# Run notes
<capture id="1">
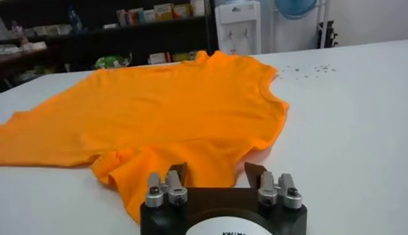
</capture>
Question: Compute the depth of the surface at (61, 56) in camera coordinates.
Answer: Roughly 2.16 metres.

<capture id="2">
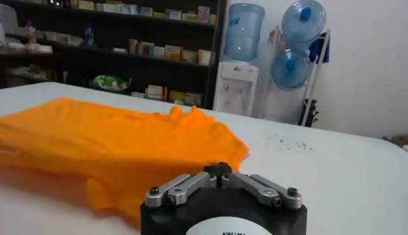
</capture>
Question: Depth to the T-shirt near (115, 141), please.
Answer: Roughly 0.42 metres.

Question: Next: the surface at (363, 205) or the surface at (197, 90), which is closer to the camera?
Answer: The surface at (363, 205).

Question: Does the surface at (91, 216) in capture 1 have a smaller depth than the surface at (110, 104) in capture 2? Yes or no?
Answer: Yes.

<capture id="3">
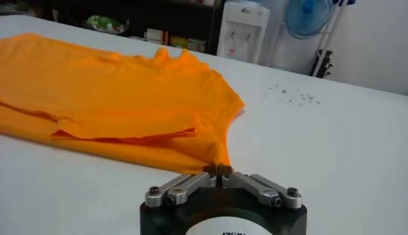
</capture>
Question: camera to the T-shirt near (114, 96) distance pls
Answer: Roughly 0.34 metres.

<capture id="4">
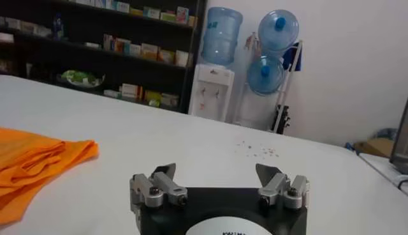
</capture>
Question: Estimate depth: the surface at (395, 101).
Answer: Roughly 1.87 metres.

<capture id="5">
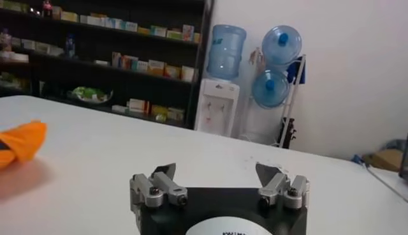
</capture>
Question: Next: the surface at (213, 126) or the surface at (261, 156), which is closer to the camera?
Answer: The surface at (261, 156).

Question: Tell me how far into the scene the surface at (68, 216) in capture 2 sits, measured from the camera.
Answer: Roughly 0.25 metres.

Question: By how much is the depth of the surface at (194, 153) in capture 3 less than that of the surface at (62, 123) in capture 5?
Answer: 0.32 metres.

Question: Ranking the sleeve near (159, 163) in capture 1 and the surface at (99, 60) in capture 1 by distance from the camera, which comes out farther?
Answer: The surface at (99, 60) in capture 1.

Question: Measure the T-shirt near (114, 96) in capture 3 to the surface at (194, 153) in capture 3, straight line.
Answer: Roughly 0.18 metres.

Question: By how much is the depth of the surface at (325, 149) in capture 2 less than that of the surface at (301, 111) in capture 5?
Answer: 1.43 metres.

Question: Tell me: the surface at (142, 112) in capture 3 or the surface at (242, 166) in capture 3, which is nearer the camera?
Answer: The surface at (242, 166) in capture 3.

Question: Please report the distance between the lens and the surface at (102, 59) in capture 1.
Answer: Roughly 1.89 metres.

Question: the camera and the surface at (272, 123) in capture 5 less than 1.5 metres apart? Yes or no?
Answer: No.

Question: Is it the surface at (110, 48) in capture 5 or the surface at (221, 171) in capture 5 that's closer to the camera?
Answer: The surface at (221, 171) in capture 5.

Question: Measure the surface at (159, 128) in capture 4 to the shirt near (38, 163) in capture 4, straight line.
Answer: Roughly 0.28 metres.

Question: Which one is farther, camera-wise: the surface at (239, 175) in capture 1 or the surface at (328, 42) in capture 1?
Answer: The surface at (328, 42) in capture 1.

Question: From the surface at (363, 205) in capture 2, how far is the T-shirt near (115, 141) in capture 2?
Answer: Roughly 0.45 metres.

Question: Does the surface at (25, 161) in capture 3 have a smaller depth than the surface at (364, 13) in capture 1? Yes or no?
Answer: Yes.

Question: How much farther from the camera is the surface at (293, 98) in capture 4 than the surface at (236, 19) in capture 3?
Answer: 0.57 metres.

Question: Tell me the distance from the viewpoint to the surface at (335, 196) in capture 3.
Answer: Roughly 0.22 metres.

